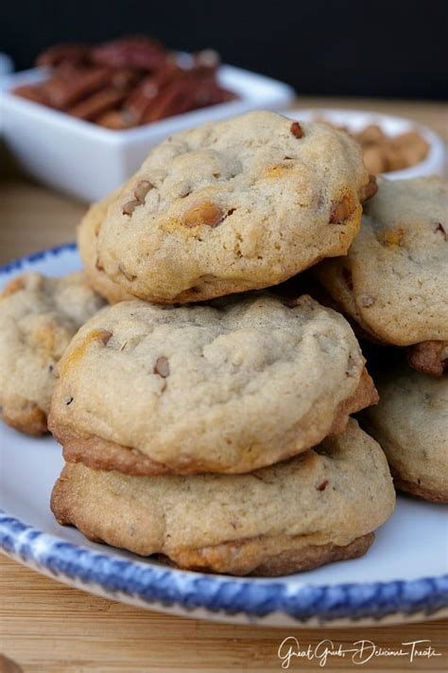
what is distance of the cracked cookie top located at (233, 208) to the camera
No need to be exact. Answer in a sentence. The distance from the camera to the cracked cookie top located at (233, 208) comes out to 11 inches.
